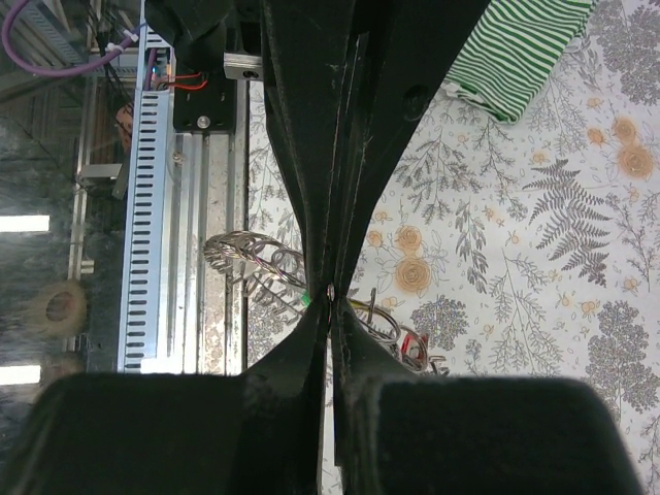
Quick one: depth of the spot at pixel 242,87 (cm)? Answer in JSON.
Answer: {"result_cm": 47.8}
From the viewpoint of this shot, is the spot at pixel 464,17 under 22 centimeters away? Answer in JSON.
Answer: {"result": true}
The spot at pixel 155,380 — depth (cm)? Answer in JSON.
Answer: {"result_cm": 3.4}
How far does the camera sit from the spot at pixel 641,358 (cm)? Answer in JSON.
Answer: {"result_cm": 44.3}
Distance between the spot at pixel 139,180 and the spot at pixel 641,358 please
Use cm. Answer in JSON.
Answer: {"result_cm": 59.5}
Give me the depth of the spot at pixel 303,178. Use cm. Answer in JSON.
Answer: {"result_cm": 11.9}
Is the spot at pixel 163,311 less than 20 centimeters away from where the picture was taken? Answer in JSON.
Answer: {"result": false}
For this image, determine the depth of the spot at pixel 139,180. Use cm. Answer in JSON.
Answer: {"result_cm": 45.3}
